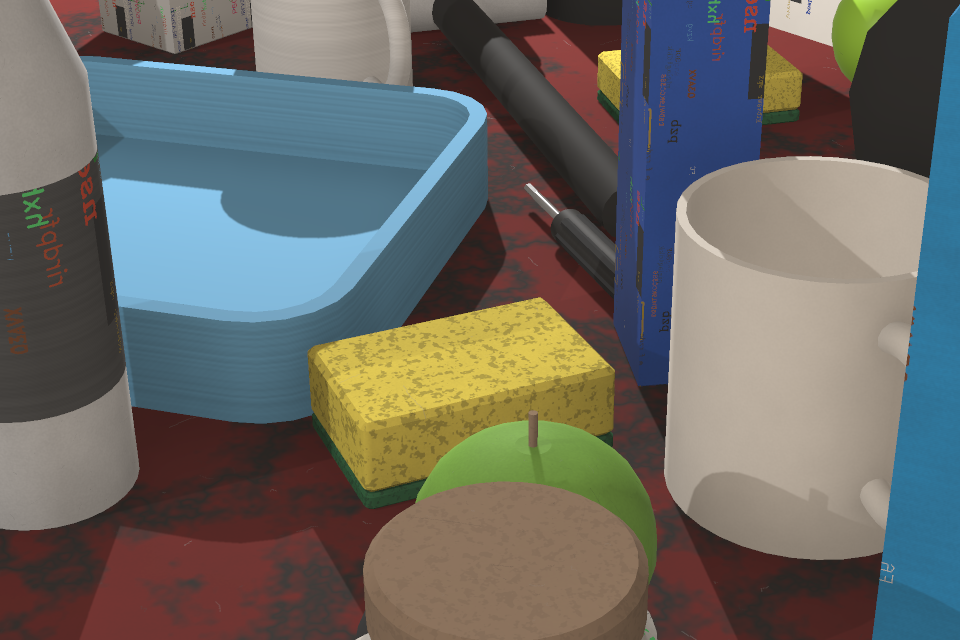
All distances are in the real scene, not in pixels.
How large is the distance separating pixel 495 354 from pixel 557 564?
0.240 metres

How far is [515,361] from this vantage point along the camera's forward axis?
555 millimetres

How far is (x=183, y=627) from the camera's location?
1.596ft

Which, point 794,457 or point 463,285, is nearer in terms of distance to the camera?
point 794,457

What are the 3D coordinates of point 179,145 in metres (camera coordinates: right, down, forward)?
(-0.143, -0.083, 0.799)

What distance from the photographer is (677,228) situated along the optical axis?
0.506 metres

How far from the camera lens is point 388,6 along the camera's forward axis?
0.763m

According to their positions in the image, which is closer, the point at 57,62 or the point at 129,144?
the point at 57,62

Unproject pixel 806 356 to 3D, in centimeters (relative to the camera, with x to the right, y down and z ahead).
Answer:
(9.3, 1.0, 47.8)

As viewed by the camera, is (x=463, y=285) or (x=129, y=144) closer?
(x=463, y=285)

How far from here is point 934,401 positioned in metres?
0.355

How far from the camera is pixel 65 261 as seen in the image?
49.5 centimetres

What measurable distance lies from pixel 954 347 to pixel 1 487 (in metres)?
0.307

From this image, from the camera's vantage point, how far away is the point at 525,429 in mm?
461

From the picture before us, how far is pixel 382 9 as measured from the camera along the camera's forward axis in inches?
30.21

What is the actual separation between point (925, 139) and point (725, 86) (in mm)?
67

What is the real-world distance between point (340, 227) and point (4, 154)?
25.6 centimetres
